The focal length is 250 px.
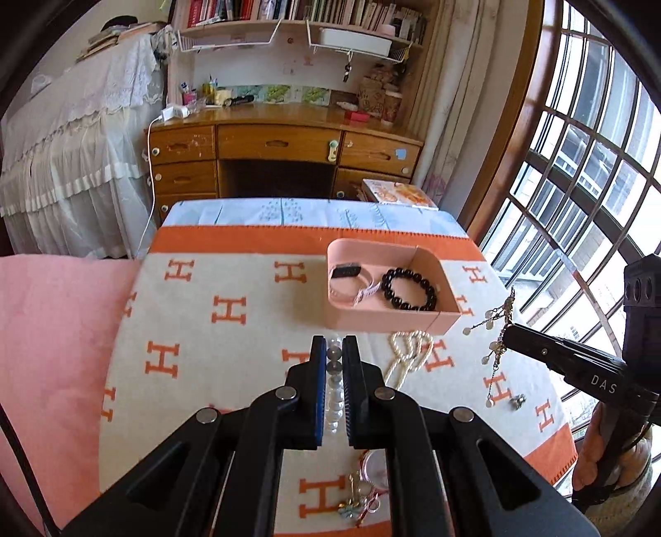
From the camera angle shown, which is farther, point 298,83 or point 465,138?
point 298,83

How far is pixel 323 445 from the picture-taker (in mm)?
217

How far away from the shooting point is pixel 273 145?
87.4 centimetres

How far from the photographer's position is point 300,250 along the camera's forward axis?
0.41m

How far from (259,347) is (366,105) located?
1.31m

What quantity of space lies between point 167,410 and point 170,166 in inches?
40.49

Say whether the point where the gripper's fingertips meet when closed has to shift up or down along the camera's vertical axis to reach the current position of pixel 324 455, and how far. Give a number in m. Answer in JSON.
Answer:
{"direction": "down", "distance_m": 0.139}

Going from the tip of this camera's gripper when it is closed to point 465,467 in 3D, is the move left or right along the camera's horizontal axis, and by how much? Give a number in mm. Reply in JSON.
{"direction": "right", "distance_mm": 32}

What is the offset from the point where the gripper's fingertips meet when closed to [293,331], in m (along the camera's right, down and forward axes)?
(-0.044, 0.028, 0.175)

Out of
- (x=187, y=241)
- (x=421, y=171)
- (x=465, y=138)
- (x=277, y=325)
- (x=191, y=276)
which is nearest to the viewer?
(x=277, y=325)

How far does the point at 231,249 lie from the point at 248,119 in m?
0.70

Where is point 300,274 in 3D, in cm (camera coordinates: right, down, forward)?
(-4.1, -0.9, 37.2)

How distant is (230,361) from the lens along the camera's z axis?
0.27 metres

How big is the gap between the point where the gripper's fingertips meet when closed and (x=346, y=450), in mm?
163

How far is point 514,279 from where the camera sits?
0.74 m

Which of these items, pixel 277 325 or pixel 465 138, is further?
pixel 465 138

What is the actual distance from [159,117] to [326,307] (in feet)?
3.64

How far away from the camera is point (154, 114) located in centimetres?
79.8

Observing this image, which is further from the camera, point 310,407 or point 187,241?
point 187,241

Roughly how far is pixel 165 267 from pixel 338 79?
134.1cm

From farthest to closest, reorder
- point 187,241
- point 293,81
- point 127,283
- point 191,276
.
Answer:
point 293,81 > point 127,283 > point 187,241 > point 191,276

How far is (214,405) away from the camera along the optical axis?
8.91 inches

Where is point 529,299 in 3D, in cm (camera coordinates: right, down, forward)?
(66.8, 6.4, 65.5)

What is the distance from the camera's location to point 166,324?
278 millimetres

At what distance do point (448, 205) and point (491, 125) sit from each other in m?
0.42

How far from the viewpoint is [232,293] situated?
32.9 centimetres

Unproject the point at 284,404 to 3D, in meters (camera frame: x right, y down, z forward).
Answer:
(-0.013, 0.037, 0.069)
